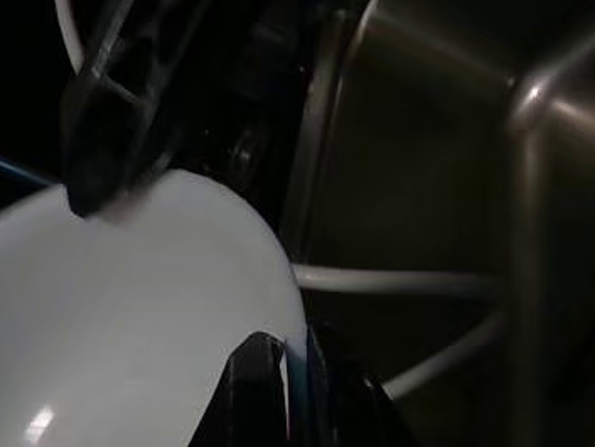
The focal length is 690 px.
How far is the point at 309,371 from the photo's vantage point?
3.73 inches

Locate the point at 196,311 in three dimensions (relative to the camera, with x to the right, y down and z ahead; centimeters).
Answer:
(-2.2, 1.9, 14.9)

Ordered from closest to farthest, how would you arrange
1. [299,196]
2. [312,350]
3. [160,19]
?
[312,350] → [160,19] → [299,196]

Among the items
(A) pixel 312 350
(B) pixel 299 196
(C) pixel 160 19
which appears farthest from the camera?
(B) pixel 299 196

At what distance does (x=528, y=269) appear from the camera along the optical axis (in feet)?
1.748

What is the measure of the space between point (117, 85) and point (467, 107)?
0.467 meters

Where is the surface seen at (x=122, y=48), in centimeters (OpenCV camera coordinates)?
(-3.9, -3.9, 15.0)

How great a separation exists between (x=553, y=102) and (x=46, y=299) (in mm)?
499

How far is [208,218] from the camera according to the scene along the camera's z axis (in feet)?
0.453

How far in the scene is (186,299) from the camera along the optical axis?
152 mm

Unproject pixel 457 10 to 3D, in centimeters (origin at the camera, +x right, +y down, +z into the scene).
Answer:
(12.8, -17.2, 56.3)

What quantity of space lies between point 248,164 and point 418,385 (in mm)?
248

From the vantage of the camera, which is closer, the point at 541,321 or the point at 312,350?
the point at 312,350

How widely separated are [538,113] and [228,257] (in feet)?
1.632

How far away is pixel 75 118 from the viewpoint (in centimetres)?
16.0

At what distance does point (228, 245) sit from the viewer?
0.442 feet

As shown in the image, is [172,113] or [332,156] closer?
[172,113]

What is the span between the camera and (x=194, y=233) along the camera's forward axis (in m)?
0.144

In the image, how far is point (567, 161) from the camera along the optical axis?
55.6 cm

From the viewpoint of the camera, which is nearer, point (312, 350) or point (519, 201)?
point (312, 350)

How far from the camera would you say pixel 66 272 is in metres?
0.169

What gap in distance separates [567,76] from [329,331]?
1.734 ft

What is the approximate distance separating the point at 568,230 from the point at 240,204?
45.2 cm
